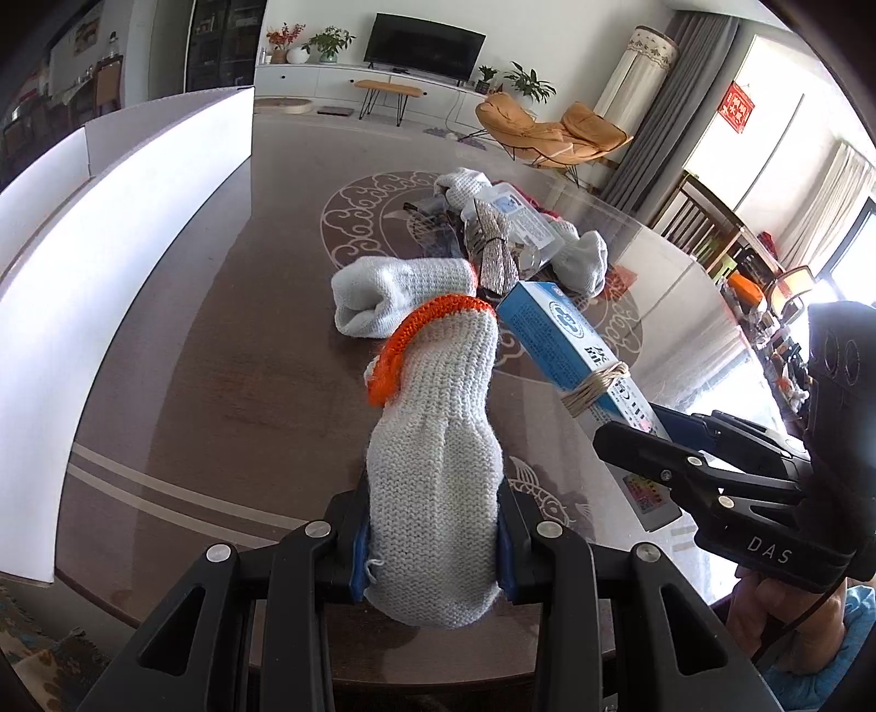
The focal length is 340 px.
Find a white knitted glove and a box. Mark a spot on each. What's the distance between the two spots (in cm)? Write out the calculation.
White knitted glove: pixel (433, 451), depth ≈ 9.9 cm
Box: pixel (548, 325), depth ≈ 16.6 cm
Difference across the image ≈ 7.9 cm
Depth difference = 16.6 - 9.9 = 6.7 cm
Straight-line distance = sqrt(difference across the image^2 + depth difference^2) = sqrt(7.9^2 + 6.7^2) = 10.4 cm
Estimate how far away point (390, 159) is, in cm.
39.2
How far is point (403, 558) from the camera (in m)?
0.08
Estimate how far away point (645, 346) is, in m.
0.31
